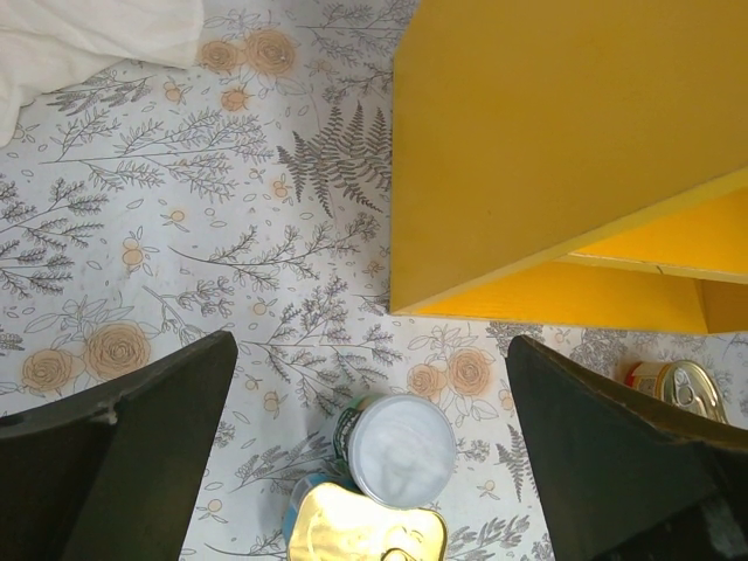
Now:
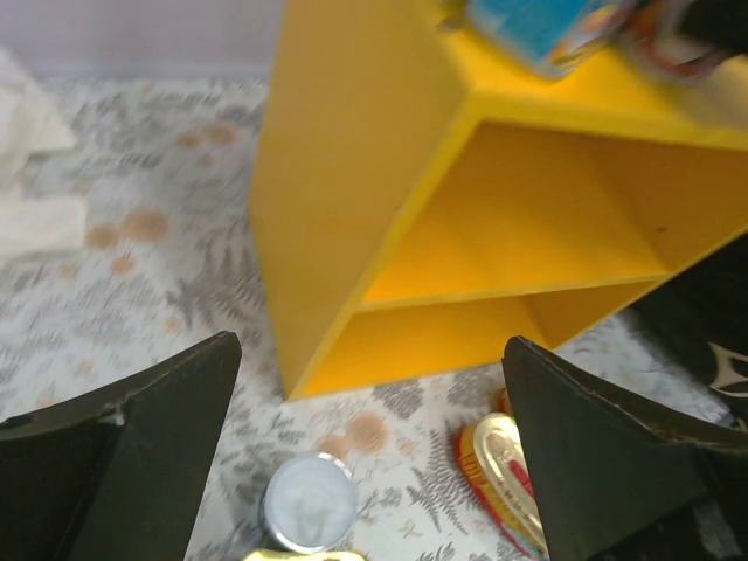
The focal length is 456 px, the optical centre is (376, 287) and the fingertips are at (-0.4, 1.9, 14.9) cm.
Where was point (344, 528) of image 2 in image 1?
[431, 490]
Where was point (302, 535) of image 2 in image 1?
[384, 486]
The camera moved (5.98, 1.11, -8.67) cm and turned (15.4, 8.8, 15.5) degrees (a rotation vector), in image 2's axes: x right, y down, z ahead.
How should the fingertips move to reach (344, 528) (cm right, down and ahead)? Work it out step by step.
Same point in image 1: (431, 490)
Lens distortion: small
Without the rotation = (431, 490) rotated by (-15.4, -8.8, -15.5) degrees = (443, 637)
Shift in y = 637 - 528 = 109 px
Pixels from centre = 637 - 287 = 350 px
Depth = (focal length * move down - pixels from centre * move ahead) / shift = (456 * 1.11 - 350 * (-8.67)) / 109 = (506.16 - (-3034.5)) / 109 = 3540.66 / 109 = 32.5 cm
Right of the camera: about -2.4 cm
Down from the camera: about 17.4 cm
Offset = (right, down, depth) - fingertips = (-2.4, 17.4, 32.5) - (-0.4, 1.9, 14.9) = (-2.0, 15.5, 17.6) cm
Would closing now pinch that exact spot? no
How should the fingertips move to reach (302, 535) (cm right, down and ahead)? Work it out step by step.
Same point in image 1: (384, 486)
Lens distortion: small
Without the rotation = (384, 486) rotated by (-15.4, -8.8, -15.5) degrees = (390, 653)
Shift in y = 653 - 535 = 118 px
Pixels from centre = 653 - 287 = 366 px
Depth = (focal length * move down - pixels from centre * move ahead) / shift = (456 * 1.11 - 366 * (-8.67)) / 118 = (506.16 - (-3173.22)) / 118 = 3679.38 / 118 = 31.2 cm
Right of the camera: about -5.2 cm
Down from the camera: about 17.2 cm
Offset = (right, down, depth) - fingertips = (-5.2, 17.2, 31.2) - (-0.4, 1.9, 14.9) = (-4.8, 15.3, 16.3) cm
Would closing now pinch that exact spot? no
